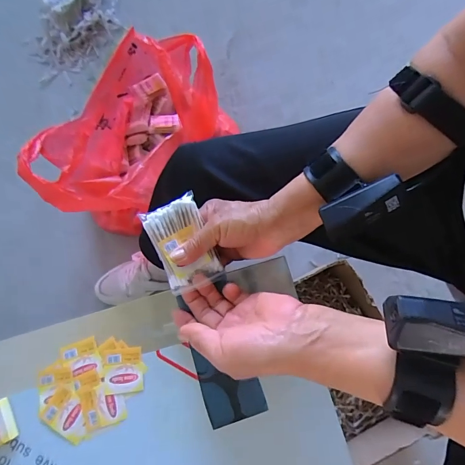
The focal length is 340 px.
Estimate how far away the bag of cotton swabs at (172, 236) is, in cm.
35.4
